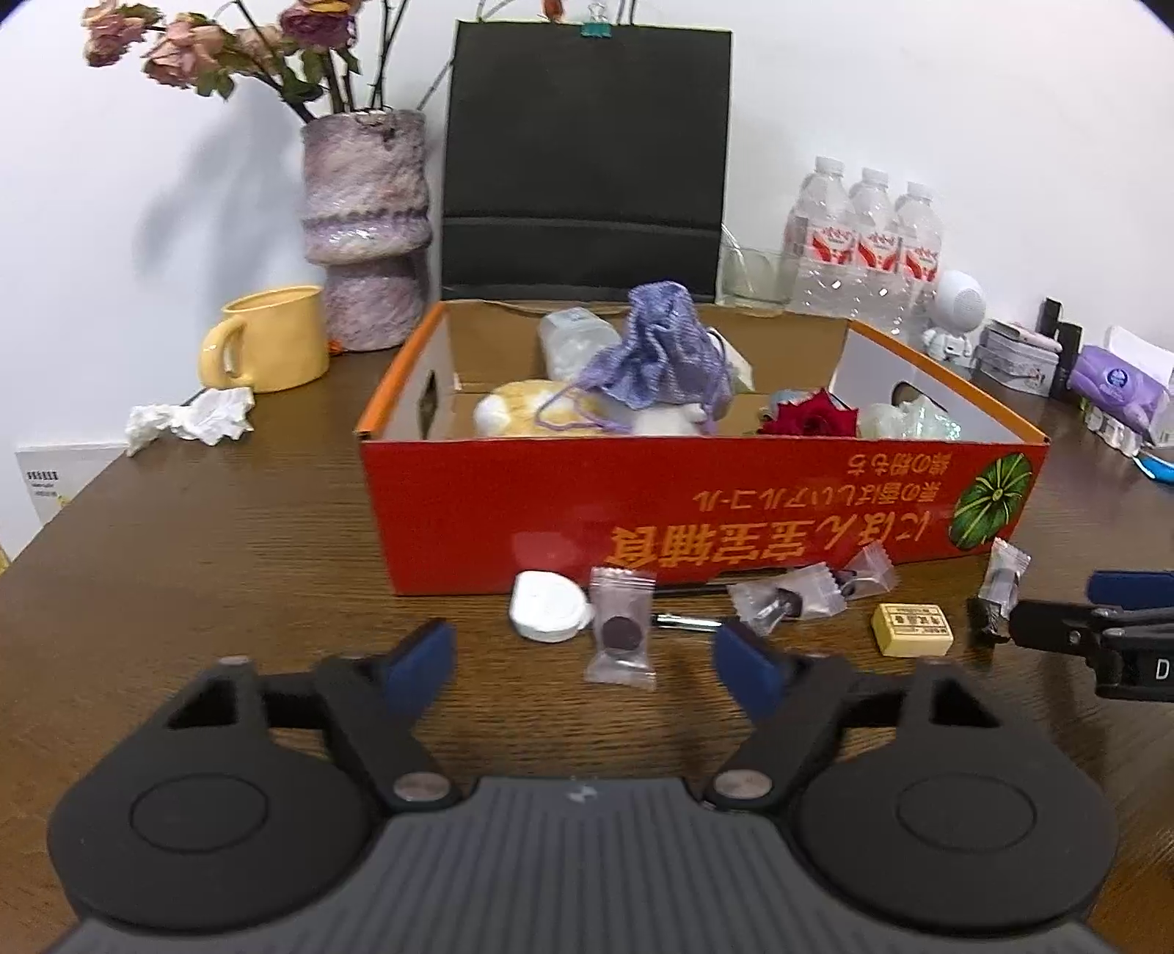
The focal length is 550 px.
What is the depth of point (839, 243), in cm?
50.0
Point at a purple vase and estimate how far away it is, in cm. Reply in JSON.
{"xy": [367, 220], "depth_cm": 42.4}
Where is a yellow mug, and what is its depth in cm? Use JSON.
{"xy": [268, 337], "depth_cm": 38.4}
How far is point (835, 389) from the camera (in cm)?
42.6
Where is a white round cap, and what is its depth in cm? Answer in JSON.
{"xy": [547, 605], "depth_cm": 19.5}
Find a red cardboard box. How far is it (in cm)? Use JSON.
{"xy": [660, 514], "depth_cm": 20.2}
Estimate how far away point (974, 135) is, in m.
0.46
